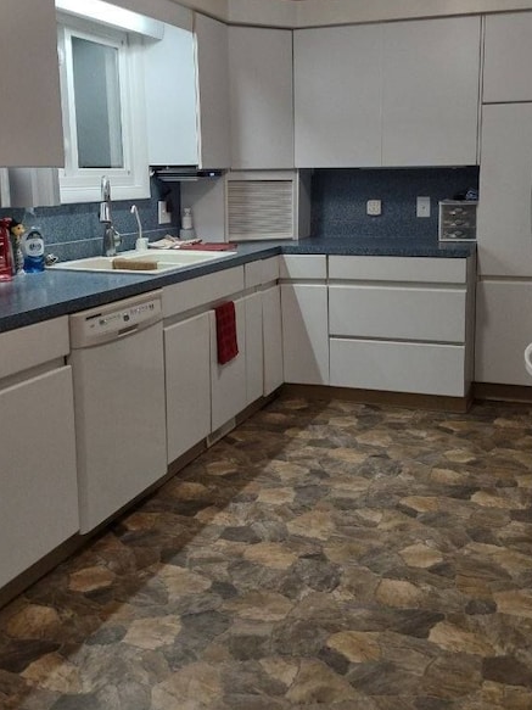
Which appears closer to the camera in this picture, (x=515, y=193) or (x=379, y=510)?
(x=379, y=510)

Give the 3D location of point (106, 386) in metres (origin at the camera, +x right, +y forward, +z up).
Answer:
(-0.55, 2.62, -0.11)

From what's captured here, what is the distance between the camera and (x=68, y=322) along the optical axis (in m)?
2.41

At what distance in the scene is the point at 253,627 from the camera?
2.22 metres

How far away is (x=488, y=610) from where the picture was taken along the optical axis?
2.25 meters

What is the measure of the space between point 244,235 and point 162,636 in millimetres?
2669

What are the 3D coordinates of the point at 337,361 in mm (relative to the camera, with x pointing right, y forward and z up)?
(412, 4194, -32)

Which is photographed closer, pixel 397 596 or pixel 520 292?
pixel 397 596

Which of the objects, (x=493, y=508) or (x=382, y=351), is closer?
(x=493, y=508)

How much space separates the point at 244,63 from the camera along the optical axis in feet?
13.5

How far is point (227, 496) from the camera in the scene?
310 cm

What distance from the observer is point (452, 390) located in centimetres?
397

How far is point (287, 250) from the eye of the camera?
4.12m

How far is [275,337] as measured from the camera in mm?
4182

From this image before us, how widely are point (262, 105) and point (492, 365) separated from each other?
200 centimetres

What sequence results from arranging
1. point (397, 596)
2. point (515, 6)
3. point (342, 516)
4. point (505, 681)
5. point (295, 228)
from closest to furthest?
point (505, 681) → point (397, 596) → point (342, 516) → point (515, 6) → point (295, 228)

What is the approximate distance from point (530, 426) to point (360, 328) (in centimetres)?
104

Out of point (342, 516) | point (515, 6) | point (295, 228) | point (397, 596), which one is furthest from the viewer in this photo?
point (295, 228)

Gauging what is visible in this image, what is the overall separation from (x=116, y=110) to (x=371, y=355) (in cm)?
191

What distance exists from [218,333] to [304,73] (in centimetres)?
177

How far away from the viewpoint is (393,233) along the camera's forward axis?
4.48m

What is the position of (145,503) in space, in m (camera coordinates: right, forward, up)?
(-0.48, 3.06, -0.60)

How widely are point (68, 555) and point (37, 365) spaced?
0.75 metres
